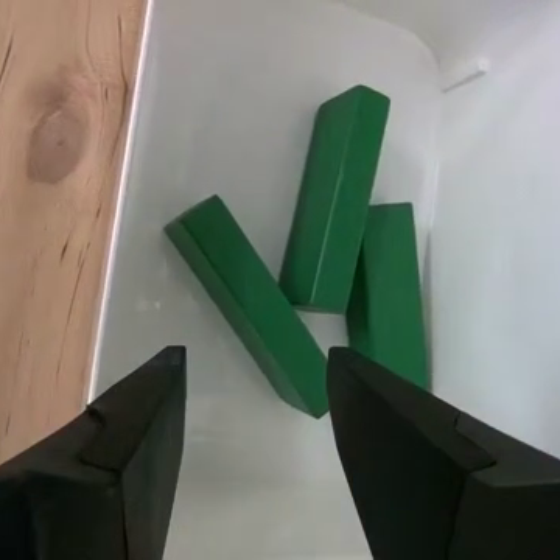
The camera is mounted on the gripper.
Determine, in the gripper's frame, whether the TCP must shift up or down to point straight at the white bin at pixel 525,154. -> up
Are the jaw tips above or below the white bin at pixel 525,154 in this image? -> below
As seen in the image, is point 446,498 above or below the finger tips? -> below
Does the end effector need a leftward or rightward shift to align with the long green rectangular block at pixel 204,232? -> left
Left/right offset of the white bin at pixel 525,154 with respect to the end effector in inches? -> 3.6 inches to the right
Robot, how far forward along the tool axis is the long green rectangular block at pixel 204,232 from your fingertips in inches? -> approximately 2.1 inches
